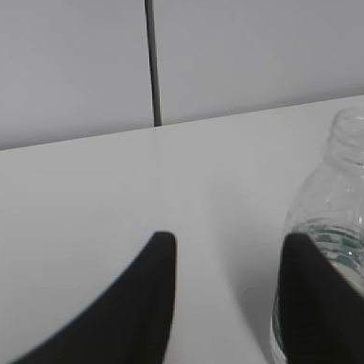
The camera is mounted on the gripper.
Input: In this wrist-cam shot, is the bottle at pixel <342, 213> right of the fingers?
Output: yes
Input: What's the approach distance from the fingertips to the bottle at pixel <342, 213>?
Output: I'd say 88 millimeters.
